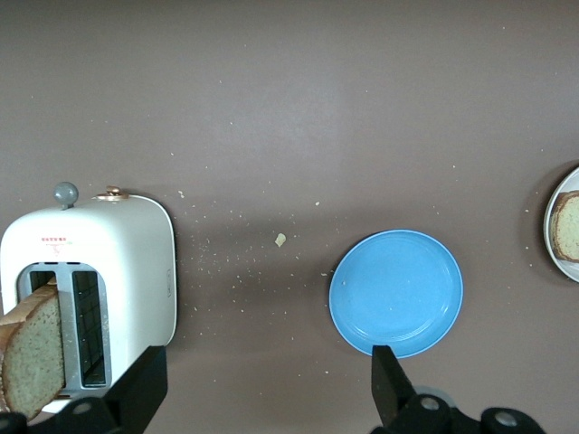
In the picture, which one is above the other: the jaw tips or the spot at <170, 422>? the jaw tips
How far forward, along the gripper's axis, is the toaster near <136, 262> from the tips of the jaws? 21.0 centimetres
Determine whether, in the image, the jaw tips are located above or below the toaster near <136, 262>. below
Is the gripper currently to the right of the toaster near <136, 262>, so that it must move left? yes
